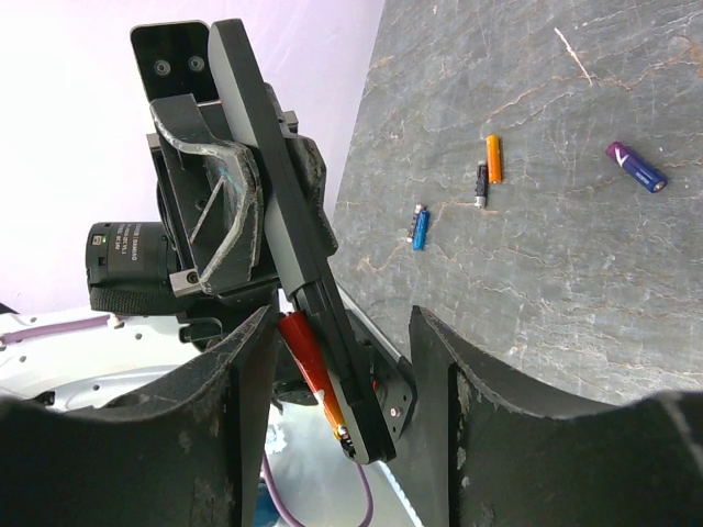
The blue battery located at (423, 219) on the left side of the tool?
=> no
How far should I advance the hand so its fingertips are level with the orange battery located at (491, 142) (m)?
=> 0.24 m
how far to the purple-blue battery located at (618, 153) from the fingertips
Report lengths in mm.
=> 230 mm
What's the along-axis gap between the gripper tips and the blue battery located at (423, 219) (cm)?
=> 25 cm
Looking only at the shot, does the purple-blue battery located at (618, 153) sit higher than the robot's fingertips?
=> yes
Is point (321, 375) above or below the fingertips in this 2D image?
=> below
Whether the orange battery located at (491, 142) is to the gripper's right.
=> yes
